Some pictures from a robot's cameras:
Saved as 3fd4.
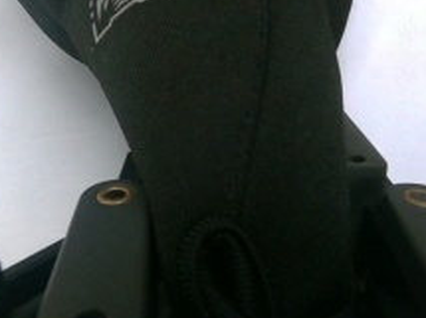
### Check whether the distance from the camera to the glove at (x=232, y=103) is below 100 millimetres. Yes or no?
Yes

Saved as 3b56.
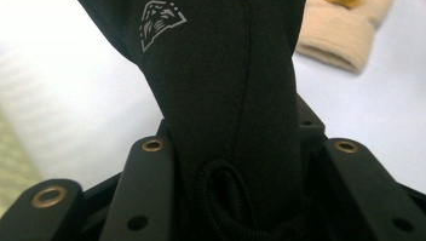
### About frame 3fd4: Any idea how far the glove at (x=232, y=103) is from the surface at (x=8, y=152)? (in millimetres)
Estimated: 79 millimetres.

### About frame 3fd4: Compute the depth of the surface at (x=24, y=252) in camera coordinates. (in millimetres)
The depth is 116 millimetres.

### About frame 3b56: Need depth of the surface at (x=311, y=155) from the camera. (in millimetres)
It's 81 millimetres away.

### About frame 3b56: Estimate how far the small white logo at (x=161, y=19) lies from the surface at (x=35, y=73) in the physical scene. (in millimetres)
Roughly 226 millimetres.

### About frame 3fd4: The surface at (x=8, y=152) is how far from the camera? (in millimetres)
The camera is 122 millimetres from the surface at (x=8, y=152).

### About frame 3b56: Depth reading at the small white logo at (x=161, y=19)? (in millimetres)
The depth is 78 millimetres.

